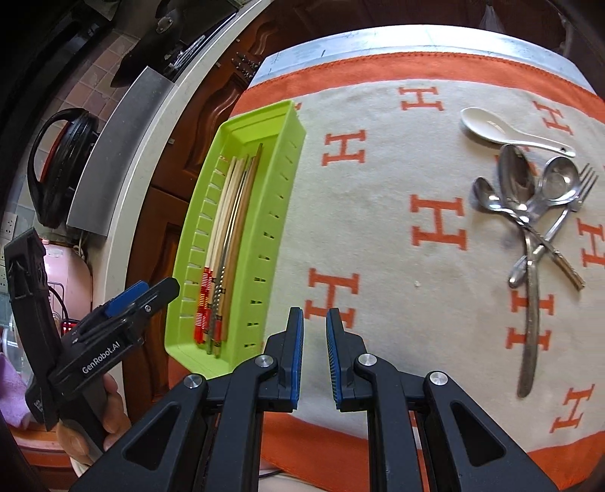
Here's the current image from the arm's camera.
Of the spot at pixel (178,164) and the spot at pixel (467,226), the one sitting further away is the spot at pixel (178,164).
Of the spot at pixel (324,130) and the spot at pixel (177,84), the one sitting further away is the spot at pixel (177,84).
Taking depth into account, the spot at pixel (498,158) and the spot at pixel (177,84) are 0.549 meters apart.
